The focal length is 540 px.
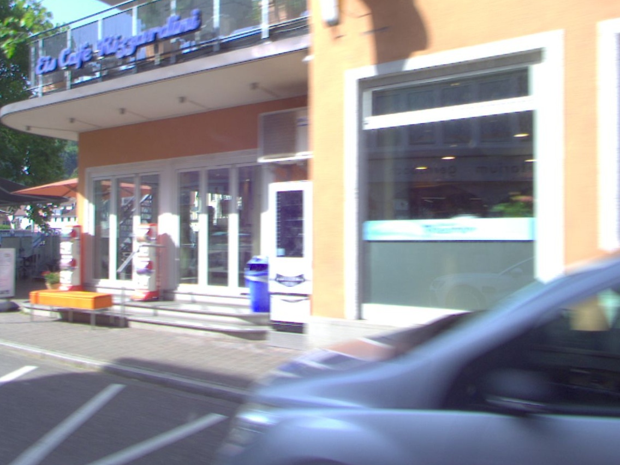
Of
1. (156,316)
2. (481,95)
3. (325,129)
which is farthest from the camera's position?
(156,316)

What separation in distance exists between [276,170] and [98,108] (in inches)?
131

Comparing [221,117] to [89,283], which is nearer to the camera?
[221,117]

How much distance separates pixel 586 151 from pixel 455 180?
23.2ft

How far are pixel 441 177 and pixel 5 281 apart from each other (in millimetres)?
9439

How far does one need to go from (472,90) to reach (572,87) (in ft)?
7.46

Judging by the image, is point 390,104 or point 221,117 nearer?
point 390,104

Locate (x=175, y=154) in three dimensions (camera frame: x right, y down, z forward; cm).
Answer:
(-232, -129, 901)

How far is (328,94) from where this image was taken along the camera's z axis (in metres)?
6.01

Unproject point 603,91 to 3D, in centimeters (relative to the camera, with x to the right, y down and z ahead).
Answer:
(248, -116, 474)

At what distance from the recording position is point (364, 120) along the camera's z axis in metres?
5.90

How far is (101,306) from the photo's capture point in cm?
808

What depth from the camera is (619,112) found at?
4.71 metres

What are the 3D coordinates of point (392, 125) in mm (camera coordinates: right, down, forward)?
(860, -1090, 5745)

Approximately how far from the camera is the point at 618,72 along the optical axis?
15.4 feet

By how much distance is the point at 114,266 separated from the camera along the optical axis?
32.1 ft

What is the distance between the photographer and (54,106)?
28.7 feet

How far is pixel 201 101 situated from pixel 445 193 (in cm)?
601

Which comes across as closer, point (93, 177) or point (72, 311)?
point (72, 311)

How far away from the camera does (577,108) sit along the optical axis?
484 centimetres

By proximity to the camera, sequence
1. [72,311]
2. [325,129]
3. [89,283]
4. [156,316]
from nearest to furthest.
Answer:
[325,129], [156,316], [72,311], [89,283]

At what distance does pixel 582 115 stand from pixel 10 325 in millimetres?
8163

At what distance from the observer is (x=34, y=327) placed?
8.04 meters
